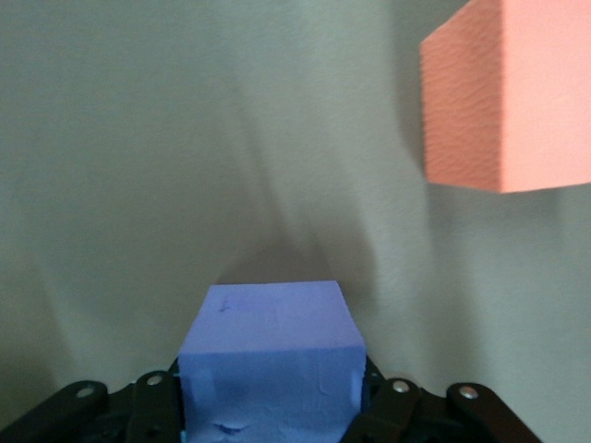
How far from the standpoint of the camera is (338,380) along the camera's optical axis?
4.55 inches

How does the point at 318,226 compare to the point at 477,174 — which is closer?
the point at 477,174

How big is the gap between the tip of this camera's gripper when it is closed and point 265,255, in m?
0.049

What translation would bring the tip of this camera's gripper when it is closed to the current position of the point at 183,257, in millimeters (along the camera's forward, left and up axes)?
(1, 43, 48)

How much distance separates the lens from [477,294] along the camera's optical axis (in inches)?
6.79

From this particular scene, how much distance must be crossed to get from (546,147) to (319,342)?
8.9 centimetres

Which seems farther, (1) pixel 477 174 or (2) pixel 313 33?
(2) pixel 313 33

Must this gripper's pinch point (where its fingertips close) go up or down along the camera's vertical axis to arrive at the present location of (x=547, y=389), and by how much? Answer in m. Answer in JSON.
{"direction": "down", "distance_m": 0.023}

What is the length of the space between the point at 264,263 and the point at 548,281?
13.7 cm

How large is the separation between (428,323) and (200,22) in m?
0.170

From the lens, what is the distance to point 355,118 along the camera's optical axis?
15.7cm

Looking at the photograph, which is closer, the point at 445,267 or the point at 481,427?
the point at 481,427

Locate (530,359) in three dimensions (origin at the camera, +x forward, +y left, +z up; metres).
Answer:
(0.179, -0.117, -0.068)

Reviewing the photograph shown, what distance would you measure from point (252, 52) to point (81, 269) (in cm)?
12.5

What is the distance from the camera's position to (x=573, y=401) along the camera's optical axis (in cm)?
18.4

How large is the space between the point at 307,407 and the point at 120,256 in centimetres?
10.8

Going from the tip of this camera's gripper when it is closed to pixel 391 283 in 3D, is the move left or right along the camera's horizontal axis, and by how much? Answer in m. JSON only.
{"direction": "right", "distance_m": 0.054}

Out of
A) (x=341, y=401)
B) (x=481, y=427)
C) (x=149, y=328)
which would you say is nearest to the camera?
(x=481, y=427)

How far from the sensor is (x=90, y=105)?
0.152m

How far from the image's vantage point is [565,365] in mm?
181

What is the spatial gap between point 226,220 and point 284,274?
0.037 meters

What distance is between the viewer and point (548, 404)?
18.4 centimetres

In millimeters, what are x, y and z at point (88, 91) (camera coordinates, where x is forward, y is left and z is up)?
(151, 90, 57)

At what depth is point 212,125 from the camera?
15.5 centimetres

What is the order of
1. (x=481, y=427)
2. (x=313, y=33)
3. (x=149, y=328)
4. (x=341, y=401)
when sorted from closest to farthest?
(x=481, y=427) → (x=341, y=401) → (x=313, y=33) → (x=149, y=328)

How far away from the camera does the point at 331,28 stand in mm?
149

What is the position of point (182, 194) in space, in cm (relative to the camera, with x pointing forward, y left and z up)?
(16.0, 5.2, 1.4)
